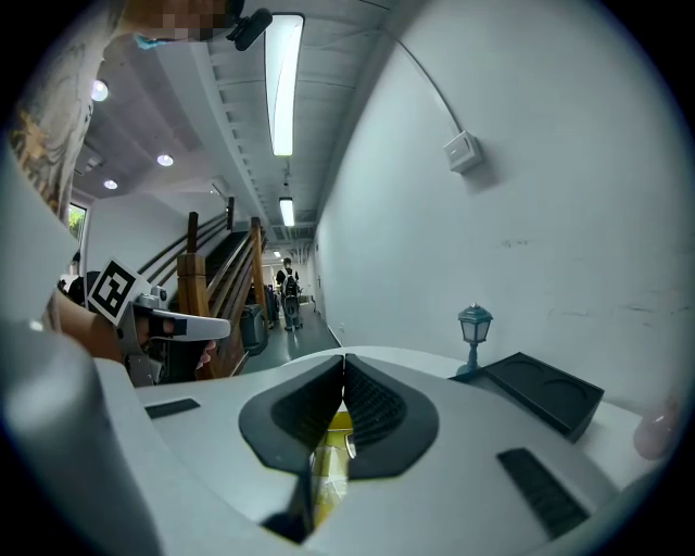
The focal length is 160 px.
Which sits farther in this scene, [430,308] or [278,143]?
[278,143]

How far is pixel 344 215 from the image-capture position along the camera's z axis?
1518 mm

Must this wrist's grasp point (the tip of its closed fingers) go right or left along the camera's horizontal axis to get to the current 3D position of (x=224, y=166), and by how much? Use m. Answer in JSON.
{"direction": "left", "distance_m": 1.417}

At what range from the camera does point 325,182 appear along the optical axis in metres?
2.323

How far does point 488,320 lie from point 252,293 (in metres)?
3.327

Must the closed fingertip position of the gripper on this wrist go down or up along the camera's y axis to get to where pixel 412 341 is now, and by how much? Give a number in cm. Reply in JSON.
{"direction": "down", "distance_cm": 25.3}

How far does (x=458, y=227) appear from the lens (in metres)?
0.419

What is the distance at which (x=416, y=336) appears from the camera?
65.2cm

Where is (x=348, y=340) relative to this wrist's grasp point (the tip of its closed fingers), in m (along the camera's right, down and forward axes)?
(0.004, 0.717, 1.713)

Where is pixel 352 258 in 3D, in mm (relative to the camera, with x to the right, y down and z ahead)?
(36, -134, 1420)

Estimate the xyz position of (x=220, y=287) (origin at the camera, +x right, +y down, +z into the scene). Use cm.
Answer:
(-135.7, 13.8, 148.4)

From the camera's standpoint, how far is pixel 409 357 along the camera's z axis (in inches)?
18.99

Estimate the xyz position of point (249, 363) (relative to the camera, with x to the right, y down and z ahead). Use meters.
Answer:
(-1.336, 1.202, 1.848)

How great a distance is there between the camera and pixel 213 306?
3.937ft

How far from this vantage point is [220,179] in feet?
9.748

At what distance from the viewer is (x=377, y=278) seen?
3.221ft

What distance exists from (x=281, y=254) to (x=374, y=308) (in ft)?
11.394

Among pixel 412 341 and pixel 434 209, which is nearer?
pixel 434 209

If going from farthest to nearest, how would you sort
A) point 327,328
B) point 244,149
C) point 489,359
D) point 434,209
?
1. point 327,328
2. point 244,149
3. point 434,209
4. point 489,359

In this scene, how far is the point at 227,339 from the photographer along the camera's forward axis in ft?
4.717

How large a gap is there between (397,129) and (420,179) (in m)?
0.312

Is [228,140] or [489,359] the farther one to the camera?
[228,140]

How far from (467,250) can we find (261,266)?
10.373 feet

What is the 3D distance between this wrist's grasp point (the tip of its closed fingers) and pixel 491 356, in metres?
0.481

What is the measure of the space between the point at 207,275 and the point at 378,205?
3.408m

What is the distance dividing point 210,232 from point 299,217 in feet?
7.452

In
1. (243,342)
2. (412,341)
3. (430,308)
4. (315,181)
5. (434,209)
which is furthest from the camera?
(315,181)
